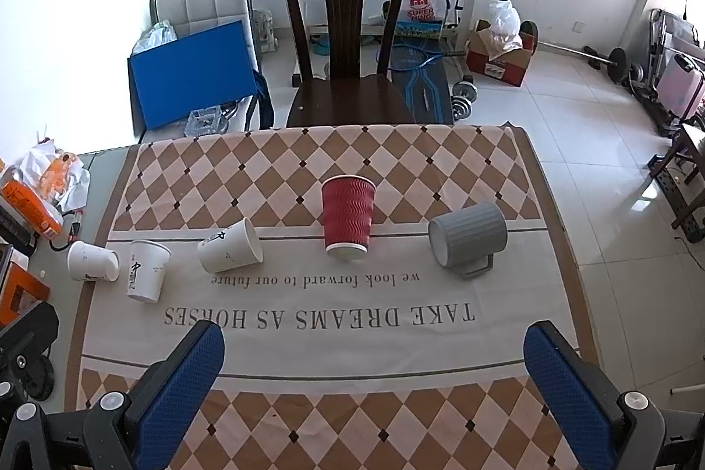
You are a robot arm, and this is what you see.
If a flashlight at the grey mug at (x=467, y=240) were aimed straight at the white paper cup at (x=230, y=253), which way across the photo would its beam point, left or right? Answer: left
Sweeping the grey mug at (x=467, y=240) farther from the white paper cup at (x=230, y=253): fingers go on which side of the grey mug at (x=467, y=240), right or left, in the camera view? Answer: left
